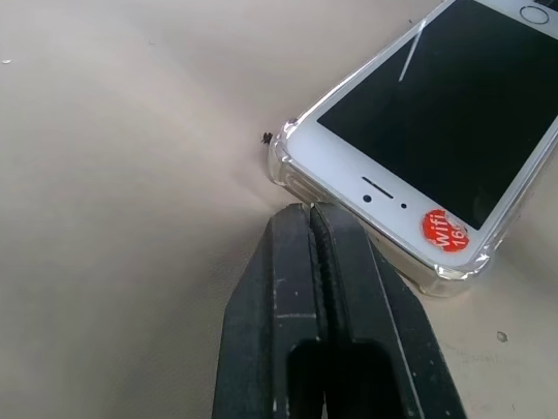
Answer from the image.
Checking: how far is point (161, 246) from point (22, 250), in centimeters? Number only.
3.1
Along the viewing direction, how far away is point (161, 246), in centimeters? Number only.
9.5
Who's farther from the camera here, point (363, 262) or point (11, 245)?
point (11, 245)
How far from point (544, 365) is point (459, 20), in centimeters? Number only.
11.6
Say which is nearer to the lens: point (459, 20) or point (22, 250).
point (22, 250)
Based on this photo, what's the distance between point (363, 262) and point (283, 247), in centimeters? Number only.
1.4
